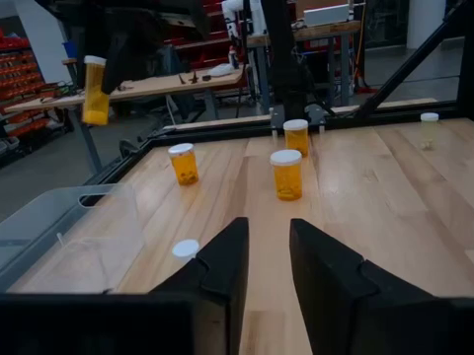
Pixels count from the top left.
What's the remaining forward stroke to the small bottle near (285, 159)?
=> 342 millimetres ahead.
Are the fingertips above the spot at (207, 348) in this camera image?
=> Yes.
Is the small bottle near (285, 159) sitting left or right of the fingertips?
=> My answer: right.
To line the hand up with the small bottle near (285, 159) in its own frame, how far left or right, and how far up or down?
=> It's 46 millimetres right and 71 millimetres down in the gripper's frame.
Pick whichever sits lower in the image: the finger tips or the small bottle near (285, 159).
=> The finger tips are lower in the image.
